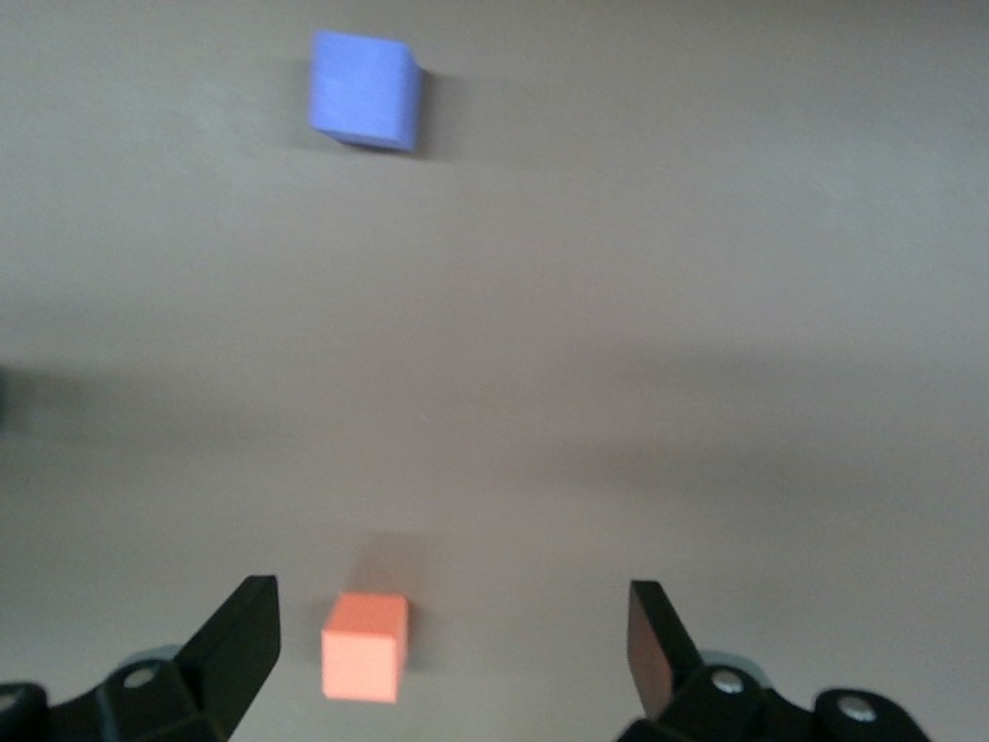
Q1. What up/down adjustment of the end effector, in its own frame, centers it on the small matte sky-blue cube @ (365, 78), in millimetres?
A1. 225 millimetres up

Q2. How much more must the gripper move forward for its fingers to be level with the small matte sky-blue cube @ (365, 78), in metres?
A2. around 0.252 metres

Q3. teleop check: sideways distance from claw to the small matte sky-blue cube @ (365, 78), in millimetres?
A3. 73 millimetres to the left

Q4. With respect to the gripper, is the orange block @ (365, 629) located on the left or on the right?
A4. left

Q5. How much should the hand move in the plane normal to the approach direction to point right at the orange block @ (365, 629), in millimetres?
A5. 101 millimetres to the left; 201 millimetres down

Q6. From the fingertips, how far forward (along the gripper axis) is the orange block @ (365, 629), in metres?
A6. around 0.330 metres

